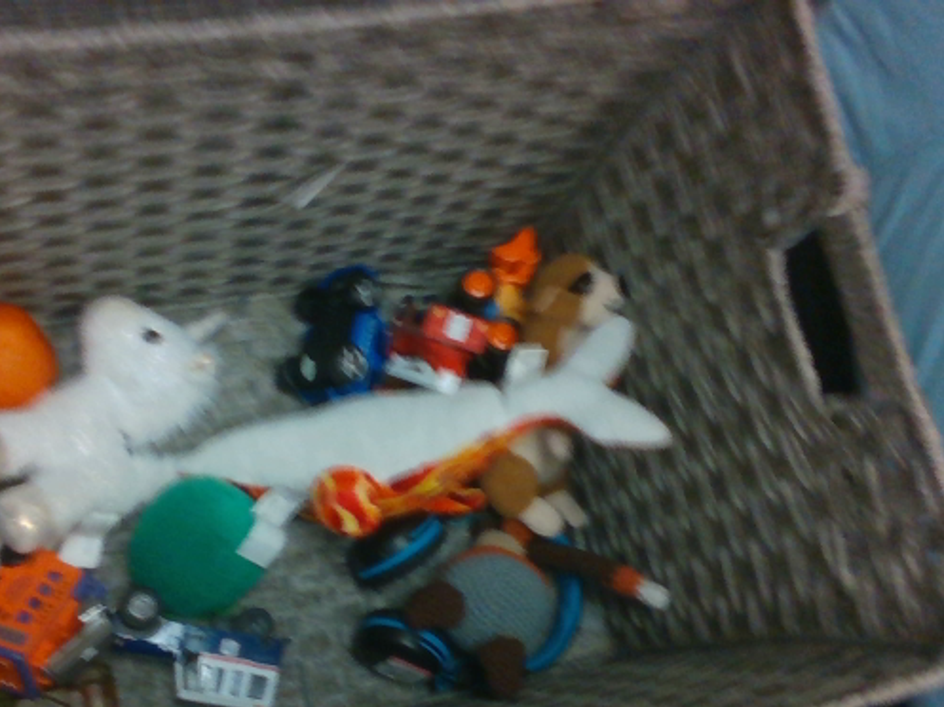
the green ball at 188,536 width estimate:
9 centimeters
